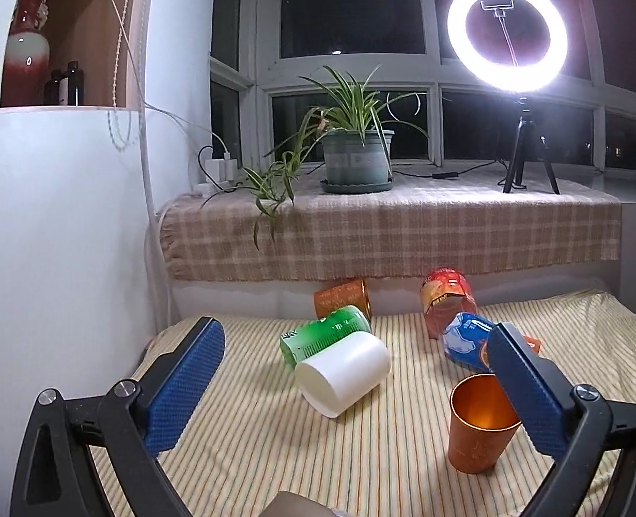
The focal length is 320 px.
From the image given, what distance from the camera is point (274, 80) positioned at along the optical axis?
1.085m

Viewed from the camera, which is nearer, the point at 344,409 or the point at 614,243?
the point at 344,409

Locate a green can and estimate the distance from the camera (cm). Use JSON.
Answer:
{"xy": [326, 332], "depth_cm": 40.1}

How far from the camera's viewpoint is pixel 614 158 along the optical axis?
3.337ft

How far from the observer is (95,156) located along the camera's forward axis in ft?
1.243

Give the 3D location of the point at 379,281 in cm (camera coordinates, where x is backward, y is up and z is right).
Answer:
(-53.3, -3.9, 10.5)

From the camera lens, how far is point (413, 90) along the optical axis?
1065mm

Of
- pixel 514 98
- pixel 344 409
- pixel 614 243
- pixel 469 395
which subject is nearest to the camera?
pixel 469 395

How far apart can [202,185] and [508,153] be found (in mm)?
1180

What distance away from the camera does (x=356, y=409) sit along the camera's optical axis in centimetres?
33.4

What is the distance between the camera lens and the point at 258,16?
0.978 m

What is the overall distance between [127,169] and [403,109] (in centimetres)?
102.6

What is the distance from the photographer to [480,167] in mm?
1089

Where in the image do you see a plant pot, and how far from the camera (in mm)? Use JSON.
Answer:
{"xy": [357, 159], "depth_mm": 555}

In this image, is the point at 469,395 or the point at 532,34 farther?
the point at 532,34

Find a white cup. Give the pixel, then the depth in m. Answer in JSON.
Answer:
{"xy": [344, 379], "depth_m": 0.310}

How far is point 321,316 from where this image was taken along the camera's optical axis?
1.650 feet

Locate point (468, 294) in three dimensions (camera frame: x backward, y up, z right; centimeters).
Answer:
(-42.2, -5.5, 21.6)

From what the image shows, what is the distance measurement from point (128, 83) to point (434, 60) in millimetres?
1073

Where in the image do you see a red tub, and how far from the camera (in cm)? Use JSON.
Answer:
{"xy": [447, 299], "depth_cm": 41.2}

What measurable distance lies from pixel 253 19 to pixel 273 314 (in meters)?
1.110

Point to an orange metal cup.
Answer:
(478, 428)
